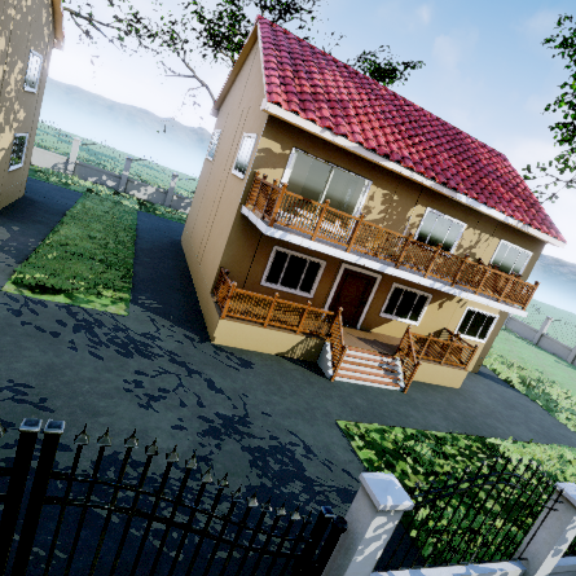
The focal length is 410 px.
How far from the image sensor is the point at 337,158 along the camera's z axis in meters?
13.2

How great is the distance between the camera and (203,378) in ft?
32.7

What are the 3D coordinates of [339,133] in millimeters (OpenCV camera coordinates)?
(1549, -4541, 12319)

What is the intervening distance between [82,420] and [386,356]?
9.56m

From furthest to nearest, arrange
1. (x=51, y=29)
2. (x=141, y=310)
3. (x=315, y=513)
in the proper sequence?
(x=51, y=29) → (x=141, y=310) → (x=315, y=513)

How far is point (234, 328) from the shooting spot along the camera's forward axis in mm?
12018

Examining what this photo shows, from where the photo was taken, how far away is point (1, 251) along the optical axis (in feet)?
42.3

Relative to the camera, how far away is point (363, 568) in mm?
4254

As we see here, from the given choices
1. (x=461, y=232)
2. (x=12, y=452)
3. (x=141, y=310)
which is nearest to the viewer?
(x=12, y=452)

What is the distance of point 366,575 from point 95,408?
18.3 ft

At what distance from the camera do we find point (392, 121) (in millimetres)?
15277

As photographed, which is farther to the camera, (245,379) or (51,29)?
(51,29)

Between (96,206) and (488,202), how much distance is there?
19.3 m

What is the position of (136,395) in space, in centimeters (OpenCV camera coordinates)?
(-304, 217, 846)

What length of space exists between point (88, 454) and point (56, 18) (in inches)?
716

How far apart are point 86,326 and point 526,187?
741 inches

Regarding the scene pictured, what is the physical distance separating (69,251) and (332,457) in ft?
38.1

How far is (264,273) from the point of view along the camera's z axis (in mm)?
13856

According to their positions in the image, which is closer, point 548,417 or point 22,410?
point 22,410

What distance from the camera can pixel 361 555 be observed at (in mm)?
4168

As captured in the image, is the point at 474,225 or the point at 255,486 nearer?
the point at 255,486

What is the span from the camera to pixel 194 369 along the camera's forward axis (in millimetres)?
10222

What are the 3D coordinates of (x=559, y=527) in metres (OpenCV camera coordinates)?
(3.76, 3.31, 5.44)
